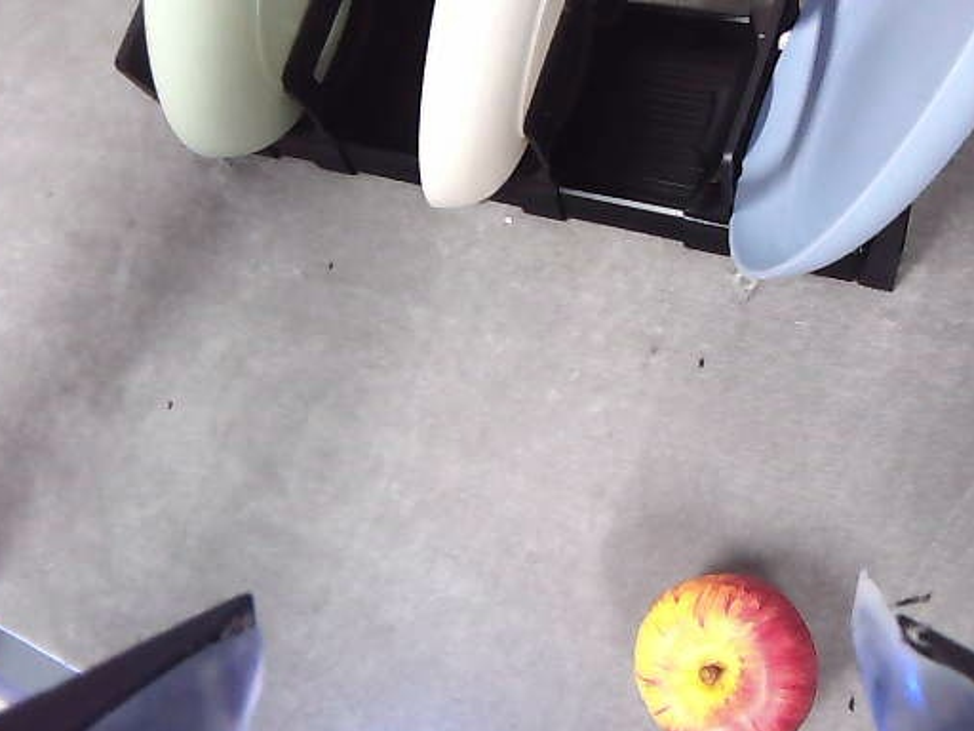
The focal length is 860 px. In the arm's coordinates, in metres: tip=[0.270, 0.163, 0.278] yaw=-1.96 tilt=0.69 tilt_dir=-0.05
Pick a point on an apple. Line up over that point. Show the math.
Apple: pixel (727, 661)
Spot straight below the gripper: (719, 669)
Gap right in the image: about 0.009 m
Gap up in the image: about 0.002 m
Image right, in the arm's axes = (cos(yaw), sin(yaw)) = (cos(-1.96), sin(-1.96)) = (-0.379, -0.925)
Image up, in the arm's axes = (-sin(yaw), cos(yaw)) = (0.925, -0.379)
Move = gap right * image right + gap up * image up = 0.009 * (-0.379, -0.925) + 0.002 * (0.925, -0.379) = (-0.002, -0.009) m
New position = tip + move = (0.270, 0.163) + (-0.002, -0.009) = (0.268, 0.154) m
Distance to move = sqrt((-0.002)^2 + (-0.009)^2) = 0.009 m
Lined up before moving (within 0.02 m)? 0.009 < 0.02, so yes
